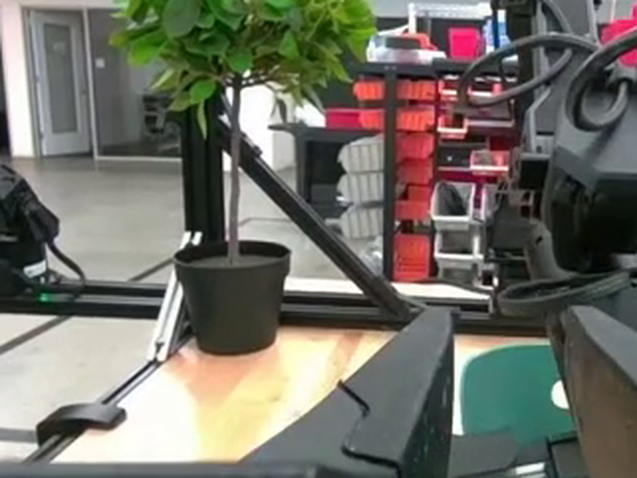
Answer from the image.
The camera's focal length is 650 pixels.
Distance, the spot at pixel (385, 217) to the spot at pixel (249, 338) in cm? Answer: 216 centimeters
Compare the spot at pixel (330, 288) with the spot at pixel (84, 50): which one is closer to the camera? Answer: the spot at pixel (330, 288)
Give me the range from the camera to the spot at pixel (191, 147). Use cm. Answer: 72 centimeters
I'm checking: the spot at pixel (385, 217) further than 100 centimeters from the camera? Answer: yes
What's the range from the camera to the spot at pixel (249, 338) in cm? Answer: 69 centimeters
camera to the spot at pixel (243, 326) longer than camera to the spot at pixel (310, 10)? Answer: yes
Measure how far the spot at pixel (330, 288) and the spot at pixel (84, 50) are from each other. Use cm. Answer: 547 centimeters
